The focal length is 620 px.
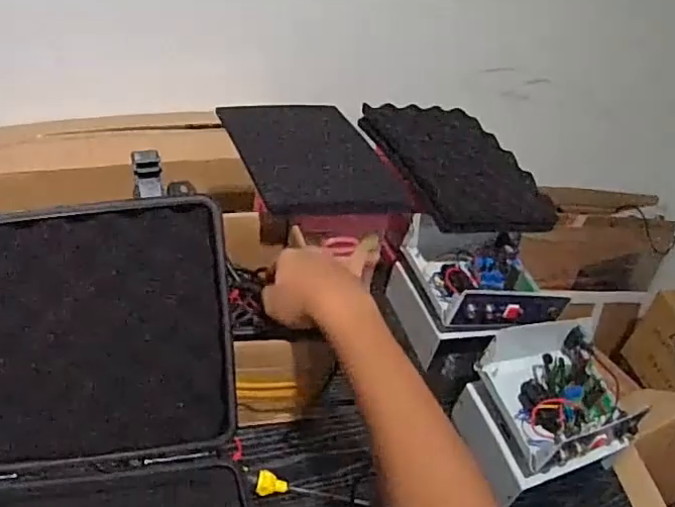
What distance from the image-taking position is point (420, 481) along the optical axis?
412 mm

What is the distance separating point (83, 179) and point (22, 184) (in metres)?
0.10

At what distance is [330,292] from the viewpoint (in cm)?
52.1

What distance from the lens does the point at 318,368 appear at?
610 millimetres

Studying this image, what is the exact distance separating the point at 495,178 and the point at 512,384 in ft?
0.97

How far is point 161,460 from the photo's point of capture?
493mm

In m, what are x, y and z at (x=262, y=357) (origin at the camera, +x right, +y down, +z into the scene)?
(-0.074, 0.102, 0.600)

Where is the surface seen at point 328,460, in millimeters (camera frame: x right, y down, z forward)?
(-2, 224, 663)

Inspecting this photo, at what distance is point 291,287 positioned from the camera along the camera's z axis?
538mm

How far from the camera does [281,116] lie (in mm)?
867

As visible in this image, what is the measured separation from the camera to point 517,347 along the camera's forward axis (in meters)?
1.00

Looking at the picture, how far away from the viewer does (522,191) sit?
0.86 meters

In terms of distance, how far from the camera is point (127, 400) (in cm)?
48.1

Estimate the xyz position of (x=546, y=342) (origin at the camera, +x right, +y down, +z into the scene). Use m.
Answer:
(0.376, 0.132, 1.034)
